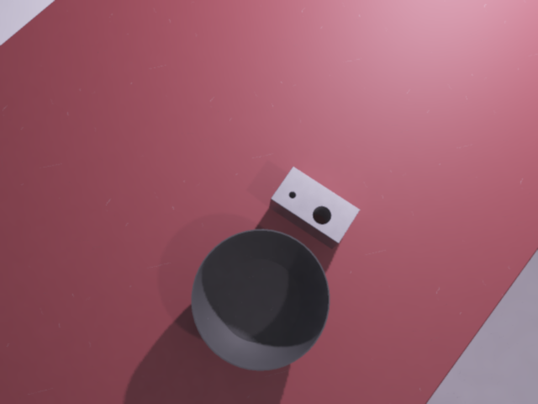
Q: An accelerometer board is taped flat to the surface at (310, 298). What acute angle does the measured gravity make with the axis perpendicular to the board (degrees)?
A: about 58 deg
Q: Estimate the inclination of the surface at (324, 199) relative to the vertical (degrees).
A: about 90 deg
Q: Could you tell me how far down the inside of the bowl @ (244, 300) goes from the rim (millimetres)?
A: about 56 mm
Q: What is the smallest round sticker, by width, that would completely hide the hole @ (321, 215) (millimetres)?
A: about 21 mm
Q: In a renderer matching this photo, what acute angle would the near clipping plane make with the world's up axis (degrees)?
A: about 75 deg
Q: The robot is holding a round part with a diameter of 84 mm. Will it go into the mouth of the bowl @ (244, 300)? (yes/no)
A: yes
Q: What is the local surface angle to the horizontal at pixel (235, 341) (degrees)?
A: about 52 deg
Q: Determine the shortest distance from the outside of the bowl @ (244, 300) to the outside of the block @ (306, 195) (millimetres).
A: about 28 mm
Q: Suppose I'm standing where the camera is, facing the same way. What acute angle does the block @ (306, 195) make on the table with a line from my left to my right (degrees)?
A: about 34 deg
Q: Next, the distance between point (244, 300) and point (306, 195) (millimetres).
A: about 135 mm
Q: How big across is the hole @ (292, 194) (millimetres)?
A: about 8 mm
